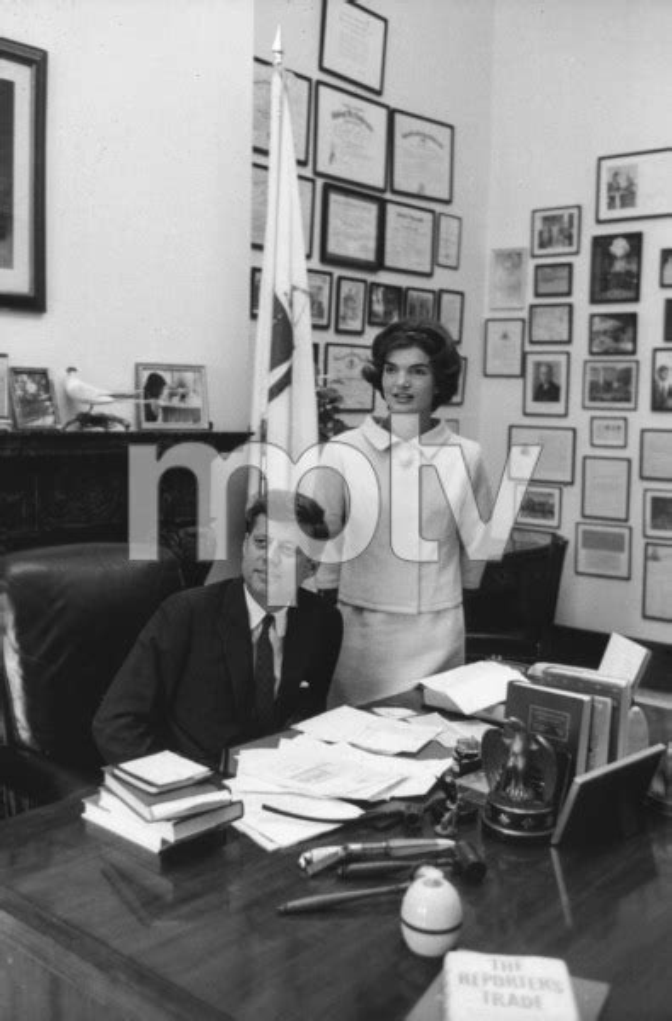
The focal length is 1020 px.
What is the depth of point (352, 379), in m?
4.914
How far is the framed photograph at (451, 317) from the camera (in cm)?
555.9
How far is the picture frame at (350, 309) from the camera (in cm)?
491.8
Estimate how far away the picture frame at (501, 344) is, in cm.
567.6
